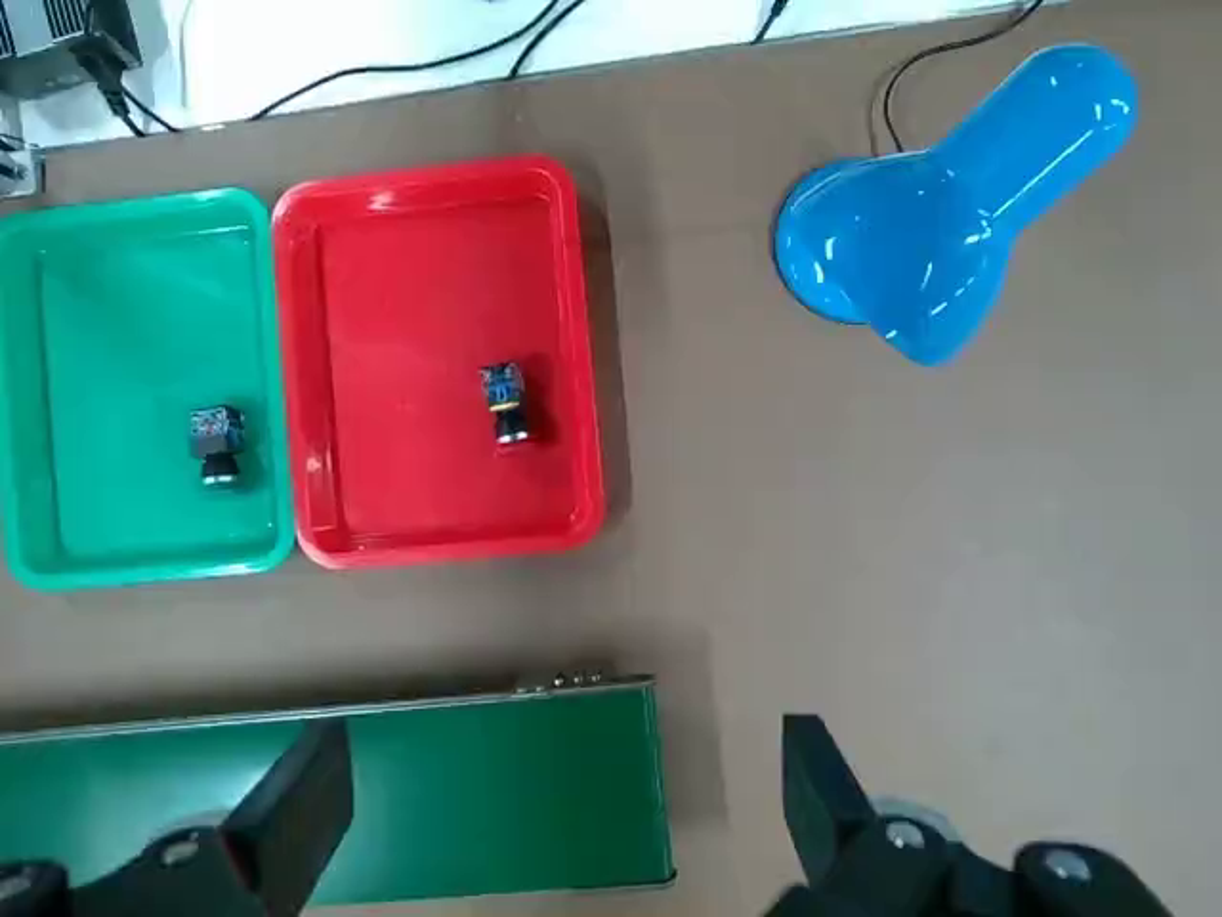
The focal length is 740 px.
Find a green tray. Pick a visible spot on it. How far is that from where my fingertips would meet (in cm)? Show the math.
Where the fingertips would meet: pixel (572, 721), depth ≈ 15.6 cm
Green tray: pixel (140, 383), depth ≈ 66.6 cm
Ahead = object depth − fingertip depth = 66.6 − 15.6 = 51.0 cm
Right of the fingertips ≈ -42.1 cm
Down from the fingertips ≈ -12.6 cm
Distance = √(ahead² + right² + down²) = √(51.0² + (-42.1)² + (-12.6)²) = 67.3 cm
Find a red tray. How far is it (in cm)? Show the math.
Location: (443, 363)
Edges: (420, 169), (457, 559)
Apparent span = √((457 − 420)² + (559 − 169)²) = 392 px
True span ≈ 33.1 cm
Distance = focal length × true span / apparent span = 740 × 33.1 / 392 = 62.5 cm
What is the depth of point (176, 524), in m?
0.66
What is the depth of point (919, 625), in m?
0.62
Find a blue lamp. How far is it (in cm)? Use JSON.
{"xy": [955, 203], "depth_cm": 31.9}
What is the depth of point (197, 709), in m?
0.66
